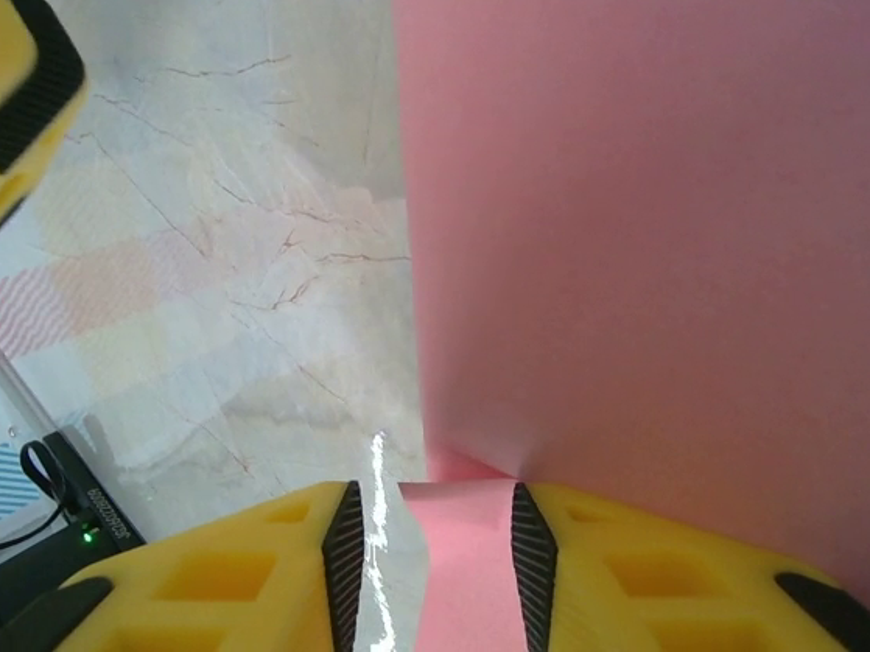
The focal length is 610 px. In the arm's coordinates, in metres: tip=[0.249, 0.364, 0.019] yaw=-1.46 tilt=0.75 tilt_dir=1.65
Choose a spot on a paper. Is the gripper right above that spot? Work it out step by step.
Paper: at (671, 185)
Where the gripper would land: (466, 488)
Offset right in the picture ≈ 0.025 m
Offset up in the picture ≈ 0.054 m
Picture right, in the arm's axes = (cos(yaw), sin(yaw)) = (cos(-1.46), sin(-1.46)) = (0.111, -0.994)
Picture up, in the arm's axes = (-sin(yaw), cos(yaw)) = (0.994, 0.111)
Move = offset right * picture right + offset up * picture up = 0.025 * (0.111, -0.994) + 0.054 * (0.994, 0.111) = (0.056, -0.019) m
Goal = tip + move = (0.249, 0.364) + (0.056, -0.019) = (0.305, 0.345) m
Length of the move = sqrt(0.056^2 + (-0.019)^2) = 0.059 m
Lined up (within 0.02 m)? 0.059 >= 0.02, so no
